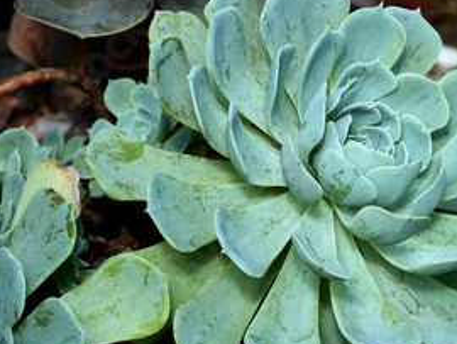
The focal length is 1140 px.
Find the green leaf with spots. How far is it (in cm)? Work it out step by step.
Position in the image: (121, 302)
Edge pixels: (77, 319), (166, 283)
Size in the image = sqrt((166 - 77)^2 + (319 - 283)^2) = 96 px
True size ≈ 3.1 cm
Distance from the camera = focal length * true size / size in the image = 1140 * 3.1 / 96 = 36.8 cm
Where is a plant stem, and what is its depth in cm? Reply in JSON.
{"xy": [7, 90], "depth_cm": 42.5}
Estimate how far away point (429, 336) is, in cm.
37.3
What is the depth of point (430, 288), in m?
0.386
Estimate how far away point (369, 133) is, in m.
0.389
